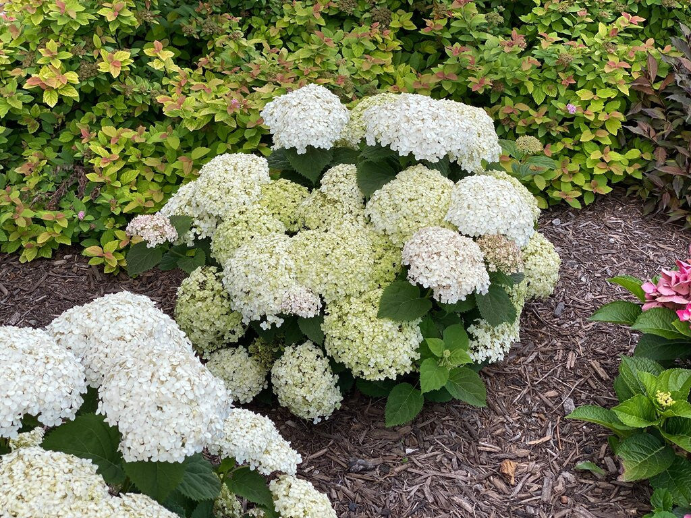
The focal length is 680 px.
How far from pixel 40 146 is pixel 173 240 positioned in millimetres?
1879

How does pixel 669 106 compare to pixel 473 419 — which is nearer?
pixel 473 419

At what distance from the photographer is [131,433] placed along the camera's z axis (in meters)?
1.79

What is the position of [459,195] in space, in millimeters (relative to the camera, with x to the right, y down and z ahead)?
(528, -294, 3125)

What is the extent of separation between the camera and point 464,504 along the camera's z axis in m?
2.95

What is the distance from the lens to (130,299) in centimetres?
228

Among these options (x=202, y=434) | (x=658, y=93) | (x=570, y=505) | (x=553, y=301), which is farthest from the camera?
(x=658, y=93)

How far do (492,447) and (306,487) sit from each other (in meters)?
1.13

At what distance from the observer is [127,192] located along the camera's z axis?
4312 mm

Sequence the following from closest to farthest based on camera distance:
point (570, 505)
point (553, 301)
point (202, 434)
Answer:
point (202, 434), point (570, 505), point (553, 301)

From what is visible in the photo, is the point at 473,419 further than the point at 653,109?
No

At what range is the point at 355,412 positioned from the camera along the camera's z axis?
3361 mm

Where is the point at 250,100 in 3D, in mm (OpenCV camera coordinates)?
(-611, -1024, 4363)

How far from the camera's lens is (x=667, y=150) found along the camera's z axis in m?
4.80

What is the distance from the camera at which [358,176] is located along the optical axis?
11.1 feet

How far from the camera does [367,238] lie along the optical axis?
3246 millimetres

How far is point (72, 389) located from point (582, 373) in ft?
8.65

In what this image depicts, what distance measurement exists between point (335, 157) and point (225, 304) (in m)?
0.98

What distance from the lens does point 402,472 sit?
308 centimetres

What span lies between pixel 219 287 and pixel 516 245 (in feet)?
4.71

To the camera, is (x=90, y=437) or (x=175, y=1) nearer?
(x=90, y=437)

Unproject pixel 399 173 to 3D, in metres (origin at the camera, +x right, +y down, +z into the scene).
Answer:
(0.27, -0.42, 3.32)

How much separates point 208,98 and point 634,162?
9.87 feet
